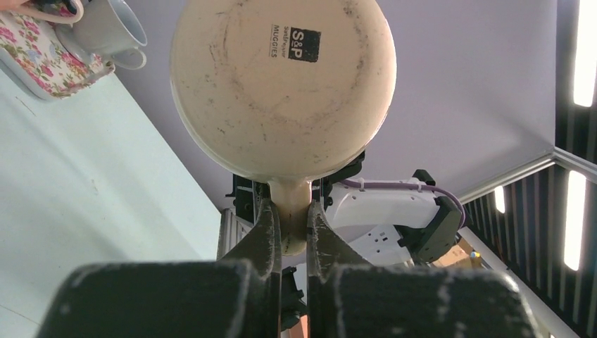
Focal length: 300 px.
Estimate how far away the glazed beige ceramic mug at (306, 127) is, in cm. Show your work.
Actual size ≈ 6.9 cm
Endpoints: (186, 127), (379, 127)
Size in pixels = 379 - 186 = 193 px
Distance = focal length × actual size / size in pixels = 300 × 6.9 / 193 = 10.7 cm
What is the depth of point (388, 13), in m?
0.65
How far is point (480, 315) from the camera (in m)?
0.03
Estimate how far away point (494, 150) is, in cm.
86.7
